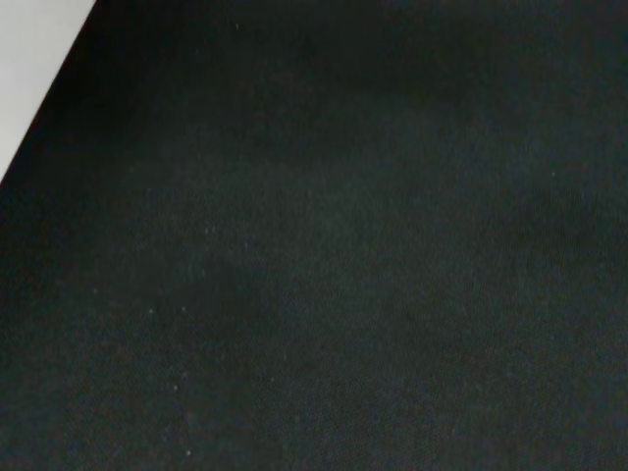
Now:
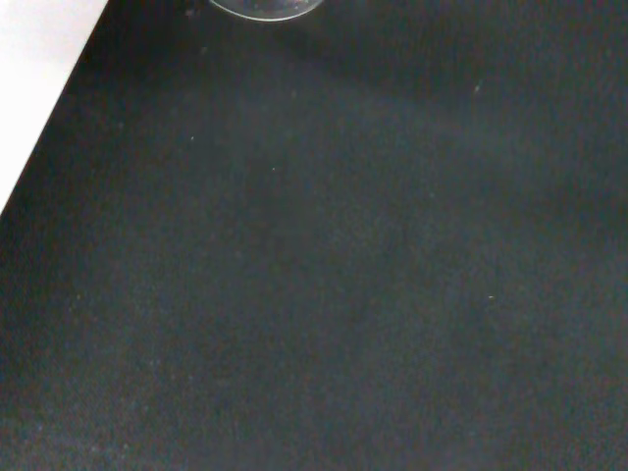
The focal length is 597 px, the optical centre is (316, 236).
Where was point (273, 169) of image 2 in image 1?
[320, 53]
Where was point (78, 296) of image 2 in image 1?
[130, 168]
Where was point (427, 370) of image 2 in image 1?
[489, 244]
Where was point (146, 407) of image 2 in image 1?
[203, 273]
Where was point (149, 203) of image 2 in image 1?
[198, 83]
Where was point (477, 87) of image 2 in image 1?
out of view
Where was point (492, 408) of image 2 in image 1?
[561, 282]
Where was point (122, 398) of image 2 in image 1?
[178, 264]
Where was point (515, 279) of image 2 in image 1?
[578, 158]
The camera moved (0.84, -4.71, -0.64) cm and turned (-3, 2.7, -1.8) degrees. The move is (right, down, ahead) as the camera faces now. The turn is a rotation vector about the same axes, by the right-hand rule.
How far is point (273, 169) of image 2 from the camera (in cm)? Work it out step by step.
Same point in image 1: (320, 53)
Lens distortion: small
With the camera's turn undone = (320, 53) rotated by (3, -2.7, 1.8) degrees = (298, 18)
Disparity in y = 18 − 169 = -151 px
Pixels from centre = 18 − 236 = -218 px
Depth = (focal length × move down − pixels from centre × move ahead) / disparity = (597 × (-4.71) − (-218) × (-0.64)) / (-151) = (-2811.87 − 139.52) / (-151) = -2951.39 / (-151) = 19.5 cm
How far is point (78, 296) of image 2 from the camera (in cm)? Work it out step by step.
Same point in image 1: (130, 168)
Lens distortion: small
With the camera's turn undone = (130, 168) rotated by (3, -2.7, 1.8) degrees = (100, 128)
Disparity in y = 128 − 296 = -168 px
Pixels from centre = 128 − 236 = -108 px
Depth = (focal length × move down − pixels from centre × move ahead) / disparity = (597 × (-4.71) − (-108) × (-0.64)) / (-168) = (-2811.87 − 69.12) / (-168) = -2880.99 / (-168) = 17.1 cm
